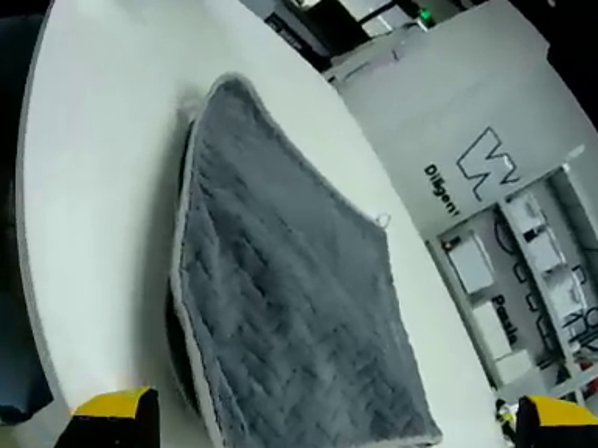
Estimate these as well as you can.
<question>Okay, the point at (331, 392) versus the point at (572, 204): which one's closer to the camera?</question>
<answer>point at (331, 392)</answer>
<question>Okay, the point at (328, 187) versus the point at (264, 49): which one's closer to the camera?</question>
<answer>point at (328, 187)</answer>
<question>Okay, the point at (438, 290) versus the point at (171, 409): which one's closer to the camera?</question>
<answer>point at (171, 409)</answer>
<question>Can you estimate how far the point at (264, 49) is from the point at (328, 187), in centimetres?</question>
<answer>42.7</answer>
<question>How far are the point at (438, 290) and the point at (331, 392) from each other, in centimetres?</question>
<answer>80.3</answer>
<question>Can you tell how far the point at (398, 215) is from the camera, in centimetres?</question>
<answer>95.5</answer>
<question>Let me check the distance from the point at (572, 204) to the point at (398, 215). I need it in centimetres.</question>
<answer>189.8</answer>
